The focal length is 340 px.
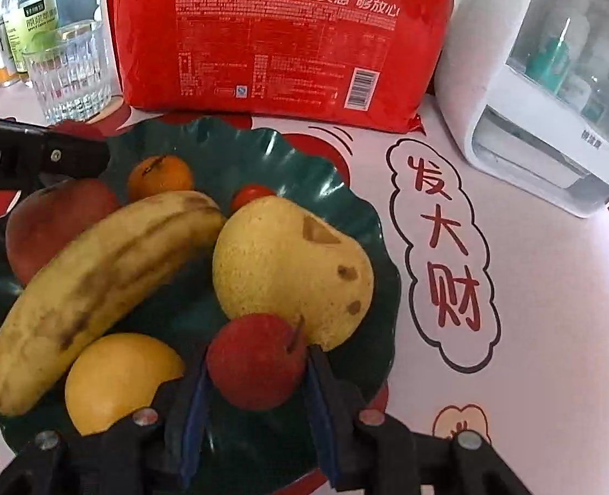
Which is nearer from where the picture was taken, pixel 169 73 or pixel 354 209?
pixel 354 209

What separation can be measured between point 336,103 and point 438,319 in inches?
7.59

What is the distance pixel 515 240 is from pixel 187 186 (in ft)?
0.878

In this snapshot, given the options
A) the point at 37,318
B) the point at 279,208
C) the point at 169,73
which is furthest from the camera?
the point at 169,73

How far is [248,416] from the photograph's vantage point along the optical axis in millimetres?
130

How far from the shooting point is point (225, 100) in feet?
0.849

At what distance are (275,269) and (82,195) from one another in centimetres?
9.5

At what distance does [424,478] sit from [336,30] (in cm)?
26.6

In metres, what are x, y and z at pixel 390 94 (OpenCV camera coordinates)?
(0.079, -0.134, 0.265)

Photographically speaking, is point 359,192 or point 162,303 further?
point 359,192

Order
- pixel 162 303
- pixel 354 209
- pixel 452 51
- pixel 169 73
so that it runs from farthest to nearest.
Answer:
pixel 452 51 → pixel 169 73 → pixel 354 209 → pixel 162 303

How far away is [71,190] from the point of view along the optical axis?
0.408 feet

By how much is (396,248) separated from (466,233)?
0.073 metres

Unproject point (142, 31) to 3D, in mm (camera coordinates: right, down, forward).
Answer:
(-116, -170, 195)

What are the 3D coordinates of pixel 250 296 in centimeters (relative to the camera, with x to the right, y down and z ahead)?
(-2.0, 1.8, 12.1)

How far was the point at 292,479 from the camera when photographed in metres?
0.106

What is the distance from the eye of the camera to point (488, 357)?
0.183 meters

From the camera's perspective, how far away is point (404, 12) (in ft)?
0.660

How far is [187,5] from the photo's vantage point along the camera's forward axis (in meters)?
0.183

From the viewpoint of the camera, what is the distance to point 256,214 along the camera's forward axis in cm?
13.3

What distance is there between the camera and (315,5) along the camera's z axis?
0.195 metres

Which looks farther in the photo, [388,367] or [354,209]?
[354,209]
